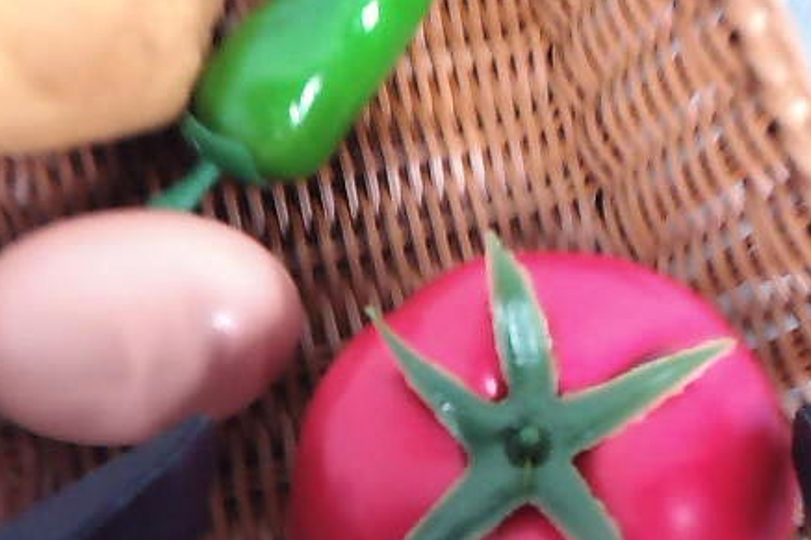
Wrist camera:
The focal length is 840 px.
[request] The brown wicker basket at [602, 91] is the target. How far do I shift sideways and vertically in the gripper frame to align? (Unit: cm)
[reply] Right: 2.2 centimeters, up: 3.1 centimeters
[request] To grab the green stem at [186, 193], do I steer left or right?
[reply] Left
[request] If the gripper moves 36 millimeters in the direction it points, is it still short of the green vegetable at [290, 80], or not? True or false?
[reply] True
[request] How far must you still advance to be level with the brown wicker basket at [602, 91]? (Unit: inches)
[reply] 4.0 inches
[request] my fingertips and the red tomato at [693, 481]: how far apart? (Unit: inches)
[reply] 1.0 inches
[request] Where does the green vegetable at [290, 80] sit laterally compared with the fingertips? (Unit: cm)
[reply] Left: 4.7 centimeters
